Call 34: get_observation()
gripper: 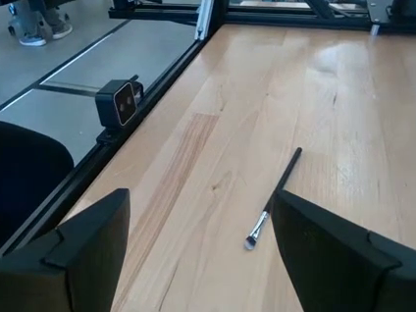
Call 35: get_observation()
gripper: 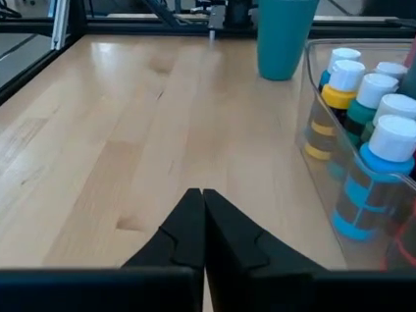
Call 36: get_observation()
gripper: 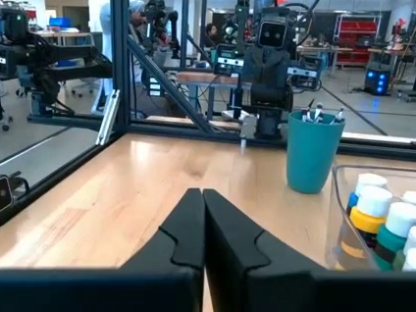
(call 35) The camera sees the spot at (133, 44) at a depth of 25.6 inches.
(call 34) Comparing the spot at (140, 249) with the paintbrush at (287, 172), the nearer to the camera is the spot at (140, 249).
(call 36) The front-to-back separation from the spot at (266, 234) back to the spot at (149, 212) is 15.0 inches.
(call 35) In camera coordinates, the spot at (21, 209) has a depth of 11.0 inches.
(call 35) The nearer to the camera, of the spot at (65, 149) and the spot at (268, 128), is the spot at (65, 149).
